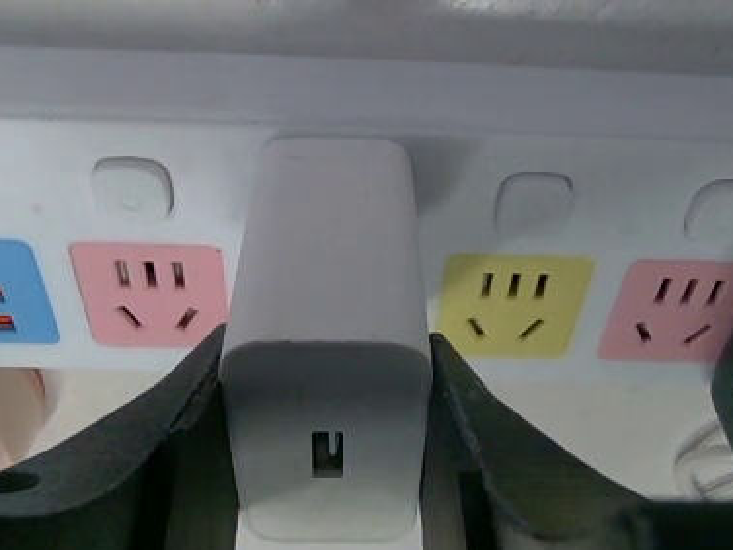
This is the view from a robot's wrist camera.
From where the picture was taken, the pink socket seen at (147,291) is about 17 centimeters away.
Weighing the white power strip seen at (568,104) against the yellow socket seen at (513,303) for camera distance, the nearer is the white power strip.
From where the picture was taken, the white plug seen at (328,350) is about 11 centimeters away.
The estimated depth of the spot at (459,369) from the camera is 12 centimeters.
